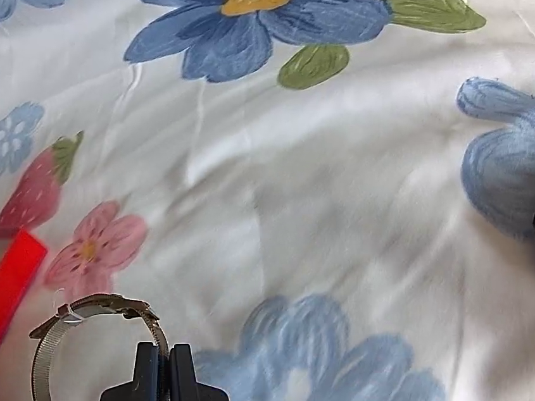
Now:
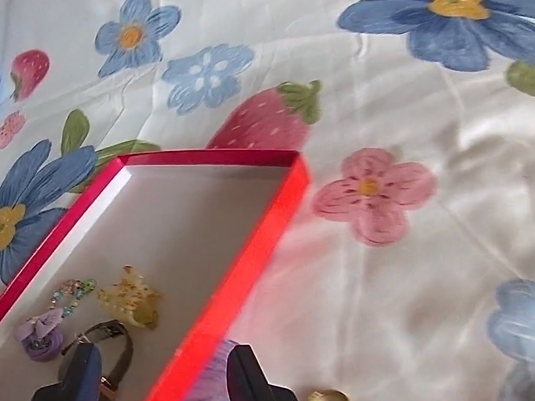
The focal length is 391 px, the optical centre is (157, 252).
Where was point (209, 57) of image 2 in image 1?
[10, 120]
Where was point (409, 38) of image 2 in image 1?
[187, 54]
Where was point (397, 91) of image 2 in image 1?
[144, 127]
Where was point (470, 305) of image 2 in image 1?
hidden
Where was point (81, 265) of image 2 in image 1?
out of view
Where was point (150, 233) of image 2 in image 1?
out of view
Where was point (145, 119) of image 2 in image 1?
out of view
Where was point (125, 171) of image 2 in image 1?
out of view
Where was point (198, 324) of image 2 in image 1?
out of view
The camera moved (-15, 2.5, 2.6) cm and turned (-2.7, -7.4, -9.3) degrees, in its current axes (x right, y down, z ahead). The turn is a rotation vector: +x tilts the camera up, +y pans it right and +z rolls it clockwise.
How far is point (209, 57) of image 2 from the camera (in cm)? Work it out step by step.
Match in image 1: (10, 120)
Lens distortion: too large to triangulate
Estimated depth ~ 40.5 cm
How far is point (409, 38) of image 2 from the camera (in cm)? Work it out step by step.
Match in image 1: (187, 54)
Lens distortion: too large to triangulate
Estimated depth ~ 27.9 cm
